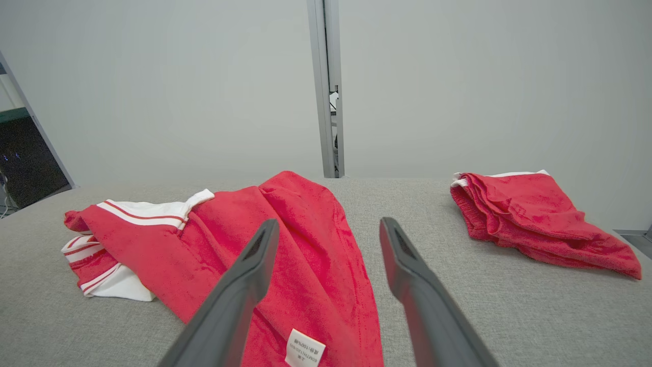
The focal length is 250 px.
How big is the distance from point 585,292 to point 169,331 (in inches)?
14.52

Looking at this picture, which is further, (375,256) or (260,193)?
(260,193)

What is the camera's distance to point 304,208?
29.3cm

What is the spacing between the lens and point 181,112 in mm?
751

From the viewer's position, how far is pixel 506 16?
0.550 m

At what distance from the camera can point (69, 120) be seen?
79.8 centimetres

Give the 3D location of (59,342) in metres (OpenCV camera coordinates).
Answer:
(-0.236, 0.142, 0.207)

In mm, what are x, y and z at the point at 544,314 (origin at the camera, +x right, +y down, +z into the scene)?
(181, 108, 197)

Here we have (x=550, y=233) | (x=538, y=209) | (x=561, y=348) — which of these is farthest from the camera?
(x=538, y=209)

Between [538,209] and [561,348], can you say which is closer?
[561,348]

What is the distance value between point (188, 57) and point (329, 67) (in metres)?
0.390

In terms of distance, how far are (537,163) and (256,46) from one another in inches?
32.41

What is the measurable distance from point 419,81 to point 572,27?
34.9 cm

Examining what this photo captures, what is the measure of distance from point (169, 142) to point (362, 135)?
2.006 feet

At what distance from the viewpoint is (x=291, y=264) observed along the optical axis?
225 millimetres

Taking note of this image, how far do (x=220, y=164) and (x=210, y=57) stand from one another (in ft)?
1.025

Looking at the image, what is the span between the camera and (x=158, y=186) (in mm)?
512

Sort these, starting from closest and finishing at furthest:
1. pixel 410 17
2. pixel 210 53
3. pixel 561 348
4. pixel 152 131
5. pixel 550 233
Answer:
pixel 561 348 < pixel 550 233 < pixel 410 17 < pixel 210 53 < pixel 152 131

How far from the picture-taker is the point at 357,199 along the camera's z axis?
38.8 cm

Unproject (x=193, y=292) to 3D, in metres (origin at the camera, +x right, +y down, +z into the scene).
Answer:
(-0.114, 0.096, 0.218)

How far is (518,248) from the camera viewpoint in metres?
0.261

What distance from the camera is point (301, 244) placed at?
10.30 inches

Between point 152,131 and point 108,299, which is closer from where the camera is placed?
point 108,299
